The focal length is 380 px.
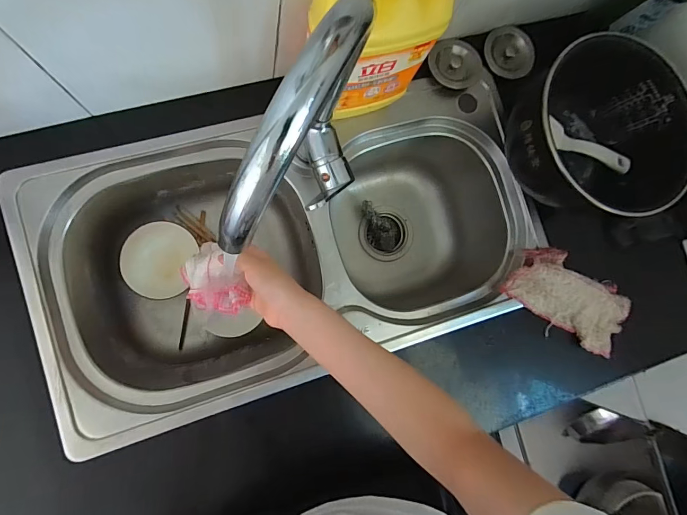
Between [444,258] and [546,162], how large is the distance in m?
0.284

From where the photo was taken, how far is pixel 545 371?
612 mm

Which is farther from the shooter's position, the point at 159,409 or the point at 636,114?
the point at 636,114

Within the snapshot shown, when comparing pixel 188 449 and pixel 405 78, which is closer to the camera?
pixel 405 78

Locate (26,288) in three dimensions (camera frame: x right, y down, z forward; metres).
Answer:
(-0.395, 0.038, 0.445)

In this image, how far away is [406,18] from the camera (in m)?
0.373

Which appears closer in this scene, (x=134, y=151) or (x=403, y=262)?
(x=134, y=151)

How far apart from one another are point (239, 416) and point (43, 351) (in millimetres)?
269

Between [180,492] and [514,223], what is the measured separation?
0.625 metres

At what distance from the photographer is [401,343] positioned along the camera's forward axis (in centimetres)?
55.9

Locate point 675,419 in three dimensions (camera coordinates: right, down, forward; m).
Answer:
(0.628, 0.305, 0.804)

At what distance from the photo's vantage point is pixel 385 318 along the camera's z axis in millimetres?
565

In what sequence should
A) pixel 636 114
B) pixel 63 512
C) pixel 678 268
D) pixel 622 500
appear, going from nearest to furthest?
pixel 63 512 → pixel 636 114 → pixel 678 268 → pixel 622 500

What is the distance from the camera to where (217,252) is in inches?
16.90

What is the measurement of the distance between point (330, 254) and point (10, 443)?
48.1 centimetres

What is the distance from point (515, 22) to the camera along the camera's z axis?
0.596m

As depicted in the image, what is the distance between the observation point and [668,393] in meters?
0.793

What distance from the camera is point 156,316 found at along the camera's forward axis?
661 mm

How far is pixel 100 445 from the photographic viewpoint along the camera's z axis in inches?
17.91

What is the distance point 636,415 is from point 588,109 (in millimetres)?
660

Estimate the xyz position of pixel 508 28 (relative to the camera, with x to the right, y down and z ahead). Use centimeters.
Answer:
(25.2, -35.6, 59.5)

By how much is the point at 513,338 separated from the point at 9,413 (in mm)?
703

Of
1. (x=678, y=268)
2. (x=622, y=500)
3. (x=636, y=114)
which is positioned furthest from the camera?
(x=622, y=500)
